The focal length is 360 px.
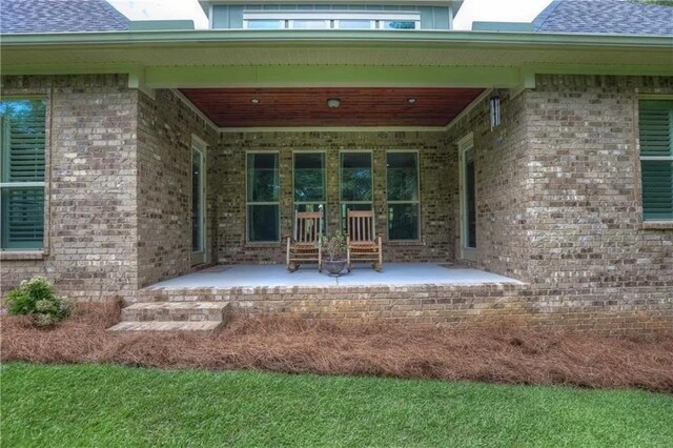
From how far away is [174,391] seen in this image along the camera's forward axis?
2668mm

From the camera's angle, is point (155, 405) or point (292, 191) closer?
point (155, 405)

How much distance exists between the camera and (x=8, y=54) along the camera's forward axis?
3.91m

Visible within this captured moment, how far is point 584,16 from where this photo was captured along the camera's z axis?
584 cm

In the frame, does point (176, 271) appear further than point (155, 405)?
Yes

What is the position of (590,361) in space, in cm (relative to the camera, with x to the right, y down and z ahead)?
(235, 127, 338)

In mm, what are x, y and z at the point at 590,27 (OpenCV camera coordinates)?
(3639, -2810, 5227)

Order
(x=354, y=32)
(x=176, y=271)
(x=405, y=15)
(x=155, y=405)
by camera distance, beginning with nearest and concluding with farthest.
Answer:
(x=155, y=405)
(x=354, y=32)
(x=176, y=271)
(x=405, y=15)

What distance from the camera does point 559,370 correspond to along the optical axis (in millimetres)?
3164

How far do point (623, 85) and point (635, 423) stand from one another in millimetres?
3835

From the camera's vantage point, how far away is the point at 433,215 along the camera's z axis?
7453 mm

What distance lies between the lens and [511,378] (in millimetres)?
3092

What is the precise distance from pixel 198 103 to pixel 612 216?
6036mm

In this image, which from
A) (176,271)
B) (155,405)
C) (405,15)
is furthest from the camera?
(405,15)

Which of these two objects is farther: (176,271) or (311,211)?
(311,211)

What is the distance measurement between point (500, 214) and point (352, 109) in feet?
9.77

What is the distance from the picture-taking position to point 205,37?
3742 millimetres

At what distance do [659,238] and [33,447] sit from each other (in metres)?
6.13

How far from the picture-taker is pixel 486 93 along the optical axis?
5.38m

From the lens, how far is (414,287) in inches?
165

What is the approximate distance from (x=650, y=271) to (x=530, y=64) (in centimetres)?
282

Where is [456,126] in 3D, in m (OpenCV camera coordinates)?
(2.26, -1.82, 6.84)

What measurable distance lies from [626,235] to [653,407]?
88.6 inches
